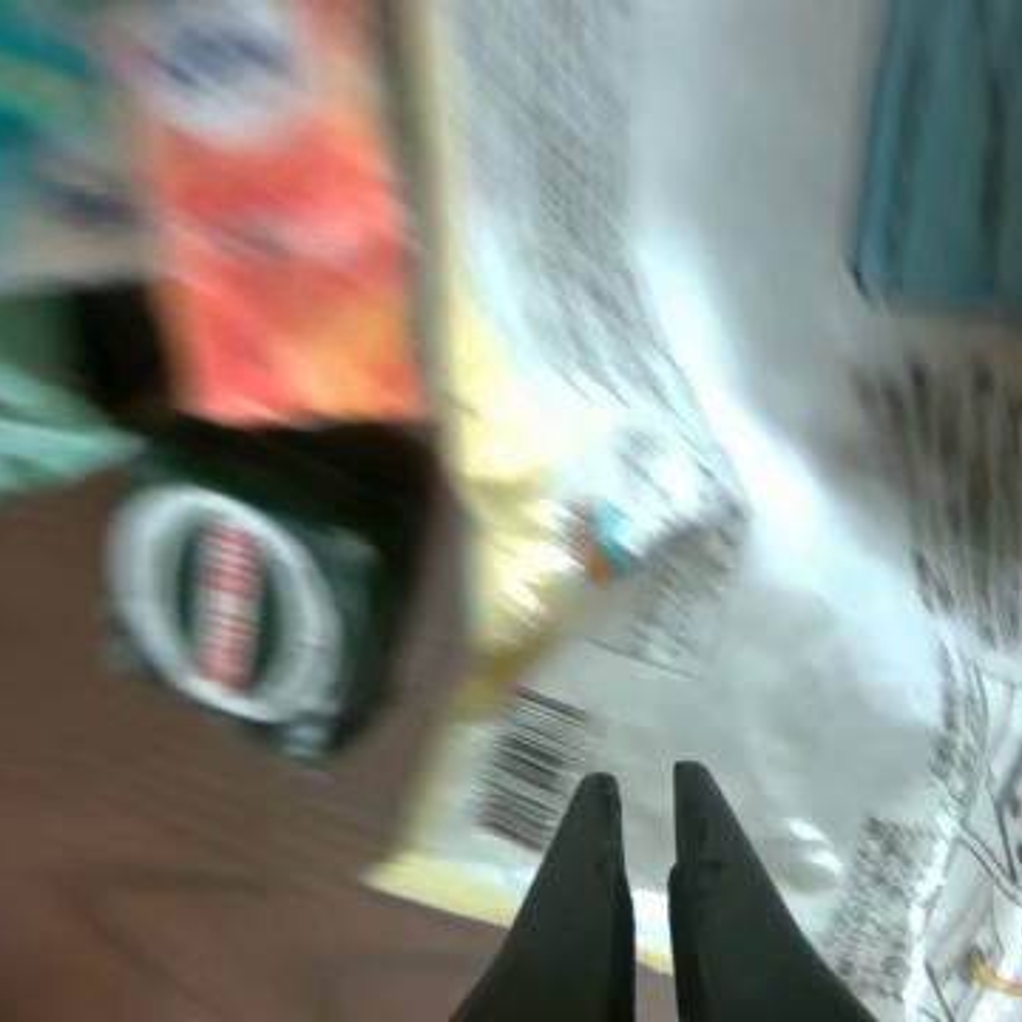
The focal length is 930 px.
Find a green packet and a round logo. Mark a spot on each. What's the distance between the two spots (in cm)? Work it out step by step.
Green packet: at (262, 543), depth ≈ 19.0 cm
Round logo: at (222, 597), depth ≈ 20.0 cm
Offset across the image ≈ 1.8 cm
Depth offset = 20.0 - 19.0 = 1.0 cm
Straight-line distance = √(offset across the image² + depth offset²) = √(1.8² + 1.0²) = 2.1 cm
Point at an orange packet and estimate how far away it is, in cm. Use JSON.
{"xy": [254, 80], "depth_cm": 14.8}
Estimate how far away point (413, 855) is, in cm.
16.1
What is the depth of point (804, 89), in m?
0.12
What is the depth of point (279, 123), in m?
0.15
